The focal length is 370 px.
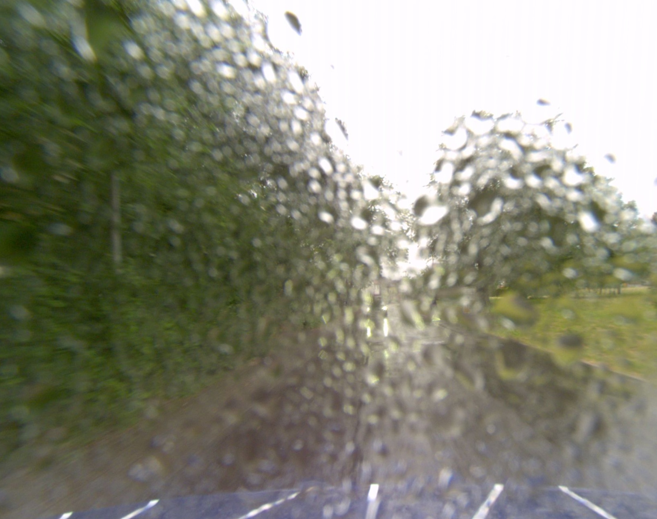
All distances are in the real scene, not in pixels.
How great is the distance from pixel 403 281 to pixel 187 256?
68.8 m

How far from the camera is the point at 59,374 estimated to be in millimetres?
4103

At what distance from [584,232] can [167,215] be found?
31.4 m

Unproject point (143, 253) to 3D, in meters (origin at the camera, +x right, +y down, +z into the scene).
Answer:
(-2.45, -0.05, 5.40)

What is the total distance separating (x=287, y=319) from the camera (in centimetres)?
1338

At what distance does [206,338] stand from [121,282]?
1.98m

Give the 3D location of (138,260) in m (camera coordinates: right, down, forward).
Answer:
(-2.54, 0.05, 5.44)

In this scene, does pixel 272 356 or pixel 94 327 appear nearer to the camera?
pixel 94 327

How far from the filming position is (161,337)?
17.0 ft

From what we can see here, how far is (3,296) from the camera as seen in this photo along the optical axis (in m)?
2.97

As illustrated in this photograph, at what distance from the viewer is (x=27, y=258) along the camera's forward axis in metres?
3.78

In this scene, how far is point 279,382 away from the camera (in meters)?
6.96

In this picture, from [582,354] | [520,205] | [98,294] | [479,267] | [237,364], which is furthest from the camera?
[479,267]

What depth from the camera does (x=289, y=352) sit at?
1049 cm

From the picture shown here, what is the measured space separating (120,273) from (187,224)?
1486mm

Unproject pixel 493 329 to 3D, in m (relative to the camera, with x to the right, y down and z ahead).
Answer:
(7.36, 3.07, 15.25)

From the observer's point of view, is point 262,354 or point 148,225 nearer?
point 148,225

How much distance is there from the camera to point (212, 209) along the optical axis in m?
6.54

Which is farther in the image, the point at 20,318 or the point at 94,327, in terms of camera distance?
the point at 94,327

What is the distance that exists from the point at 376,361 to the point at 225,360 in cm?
368

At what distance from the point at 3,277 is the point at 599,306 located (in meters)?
18.9

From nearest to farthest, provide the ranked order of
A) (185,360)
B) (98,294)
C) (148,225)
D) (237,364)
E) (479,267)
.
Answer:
1. (98,294)
2. (148,225)
3. (185,360)
4. (237,364)
5. (479,267)

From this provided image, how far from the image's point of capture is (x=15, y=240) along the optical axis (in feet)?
11.8
